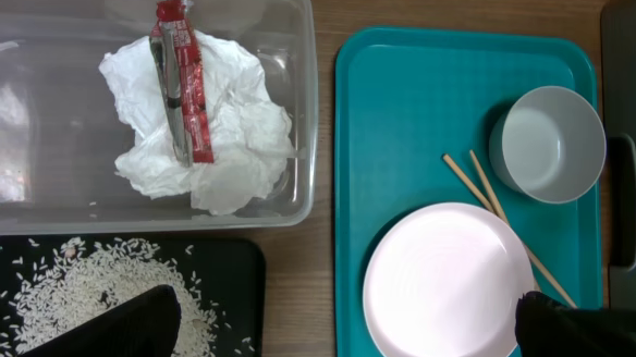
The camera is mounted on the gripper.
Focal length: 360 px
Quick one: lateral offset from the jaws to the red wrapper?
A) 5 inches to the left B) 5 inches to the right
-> A) 5 inches to the left
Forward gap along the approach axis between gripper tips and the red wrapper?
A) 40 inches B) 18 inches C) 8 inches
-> C) 8 inches
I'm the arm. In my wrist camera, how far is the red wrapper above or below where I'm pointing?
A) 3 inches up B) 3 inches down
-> A) 3 inches up
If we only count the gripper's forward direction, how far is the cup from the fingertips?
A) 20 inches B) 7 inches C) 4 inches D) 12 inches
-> D) 12 inches
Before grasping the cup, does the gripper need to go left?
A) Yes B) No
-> B) No
